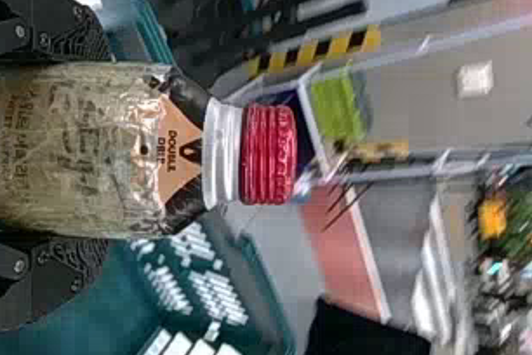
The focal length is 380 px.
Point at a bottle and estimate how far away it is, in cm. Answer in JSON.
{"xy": [93, 150], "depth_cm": 12.6}
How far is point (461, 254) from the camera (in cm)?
291.2
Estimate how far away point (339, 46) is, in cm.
199.2
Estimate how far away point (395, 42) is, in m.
1.854
